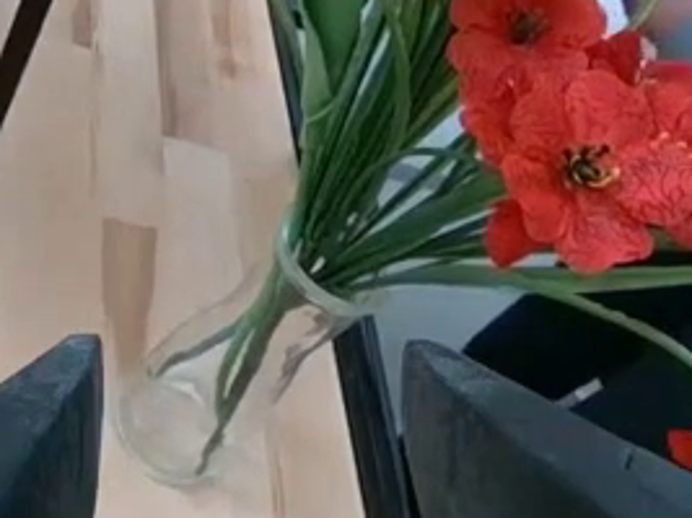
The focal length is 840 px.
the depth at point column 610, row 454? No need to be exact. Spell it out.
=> three inches
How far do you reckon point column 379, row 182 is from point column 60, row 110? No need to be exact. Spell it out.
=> eleven inches
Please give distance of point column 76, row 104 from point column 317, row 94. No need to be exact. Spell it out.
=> eleven inches
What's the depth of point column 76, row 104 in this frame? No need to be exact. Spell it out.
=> eighteen inches
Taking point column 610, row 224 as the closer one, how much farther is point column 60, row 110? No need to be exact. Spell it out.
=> eleven inches
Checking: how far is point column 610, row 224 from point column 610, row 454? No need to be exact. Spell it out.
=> four inches
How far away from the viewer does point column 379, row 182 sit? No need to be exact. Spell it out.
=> ten inches
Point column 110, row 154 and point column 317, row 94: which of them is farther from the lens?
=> point column 110, row 154
